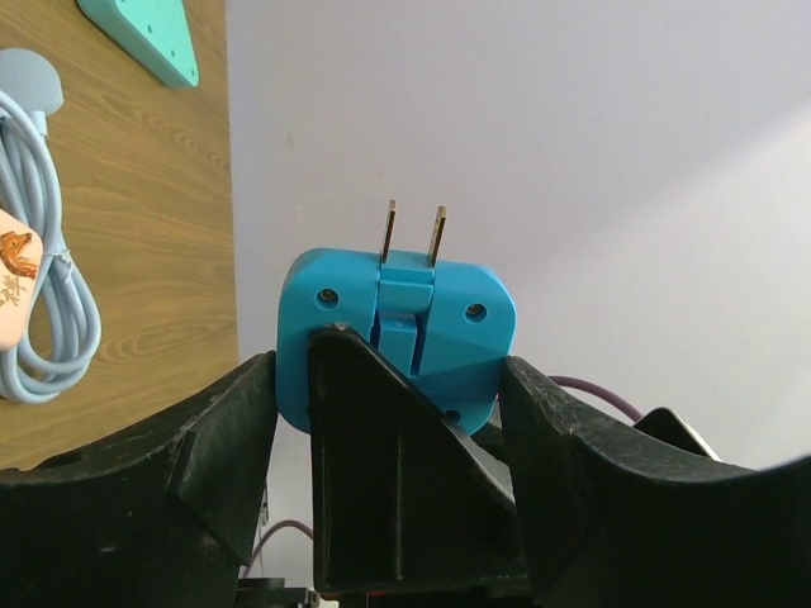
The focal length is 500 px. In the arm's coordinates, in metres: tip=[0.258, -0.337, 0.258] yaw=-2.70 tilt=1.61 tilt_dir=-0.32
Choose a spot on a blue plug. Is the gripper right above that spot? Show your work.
Blue plug: pixel (435, 316)
Where the gripper would land: left of the picture
Error right in the picture ≈ -0.016 m (measured parallel to the ground, though from here the point appears right of the landing spot)
Error up in the picture ≈ -0.016 m
Picture right, in the arm's axes = (cos(yaw), sin(yaw)) = (cos(-2.70), sin(-2.70)) = (-0.904, -0.427)
Picture up, in the arm's axes = (-sin(yaw), cos(yaw)) = (0.427, -0.904)
Move = error right × picture right + error up × picture up = -0.016 × (-0.904, -0.427) + (-0.016) × (0.427, -0.904) = (0.008, 0.021) m
Target = tip + move = (0.258, -0.337) + (0.008, 0.021) = (0.266, -0.316) m
Distance to move = √(0.008² + 0.021²) = 0.022 m
Lined up (within 0.02 m)? 0.022 ≥ 0.02, so no
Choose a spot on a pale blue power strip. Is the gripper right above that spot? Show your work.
Pale blue power strip: pixel (150, 28)
Where the gripper would land: left of the picture
Error right in the picture ≈ -0.252 m (measured parallel to the ground, though from here the point appears right of the landing spot)
Error up in the picture ≈ 0.296 m
Picture right, in the arm's axes = (cos(yaw), sin(yaw)) = (cos(-2.70), sin(-2.70)) = (-0.904, -0.427)
Picture up, in the arm's axes = (-sin(yaw), cos(yaw)) = (0.427, -0.904)
Move = error right × picture right + error up × picture up = -0.252 × (-0.904, -0.427) + 0.296 × (0.427, -0.904) = (0.354, -0.160) m
Target = tip + move = (0.258, -0.337) + (0.354, -0.160) = (0.612, -0.497) m
Distance to move = √(0.354² + (-0.160)²) = 0.388 m
Lined up (within 0.02 m)? 0.388 ≥ 0.02, so no
